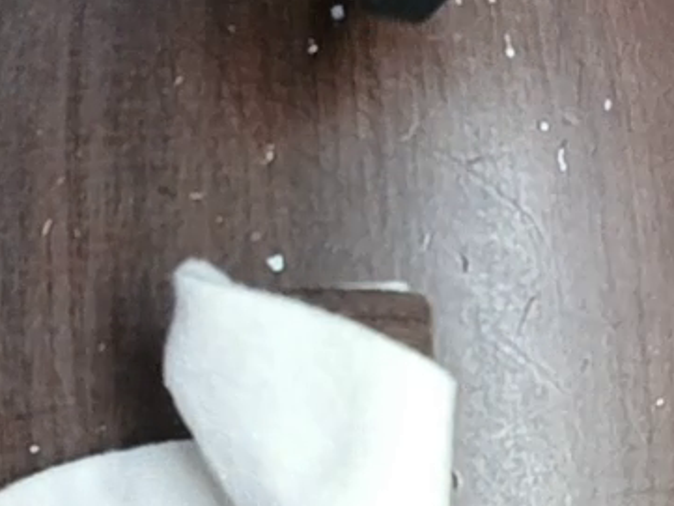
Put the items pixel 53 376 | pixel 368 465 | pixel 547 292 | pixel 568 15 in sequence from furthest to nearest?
1. pixel 568 15
2. pixel 547 292
3. pixel 53 376
4. pixel 368 465

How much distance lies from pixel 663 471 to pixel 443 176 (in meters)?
0.081

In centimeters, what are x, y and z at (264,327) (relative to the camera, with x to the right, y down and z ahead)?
(-1.0, 1.0, 8.2)

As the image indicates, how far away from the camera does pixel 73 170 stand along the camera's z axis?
118 mm

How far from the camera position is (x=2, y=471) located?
0.100 metres

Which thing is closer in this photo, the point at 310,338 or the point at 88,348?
the point at 310,338

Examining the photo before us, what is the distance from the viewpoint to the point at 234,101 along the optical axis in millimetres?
127

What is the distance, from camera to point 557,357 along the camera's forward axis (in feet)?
0.405

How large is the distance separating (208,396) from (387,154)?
0.068 m

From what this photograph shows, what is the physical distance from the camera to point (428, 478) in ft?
0.270

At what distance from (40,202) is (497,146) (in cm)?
9.6

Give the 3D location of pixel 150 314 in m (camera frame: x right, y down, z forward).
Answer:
(-0.035, 0.011, 0.113)

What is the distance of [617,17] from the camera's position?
0.153 metres

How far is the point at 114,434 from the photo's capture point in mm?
106

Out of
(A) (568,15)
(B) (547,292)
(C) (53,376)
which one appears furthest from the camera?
(A) (568,15)

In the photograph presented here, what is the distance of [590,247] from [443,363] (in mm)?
44

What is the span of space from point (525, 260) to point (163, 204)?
0.074 metres

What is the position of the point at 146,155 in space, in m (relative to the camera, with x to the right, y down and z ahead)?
(-0.038, -0.020, 0.121)

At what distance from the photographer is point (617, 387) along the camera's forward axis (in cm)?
12.4

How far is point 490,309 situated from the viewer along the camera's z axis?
0.124 m

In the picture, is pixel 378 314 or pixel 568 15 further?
pixel 568 15

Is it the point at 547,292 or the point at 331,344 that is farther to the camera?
the point at 547,292

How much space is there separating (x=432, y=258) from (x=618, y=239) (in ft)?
0.151
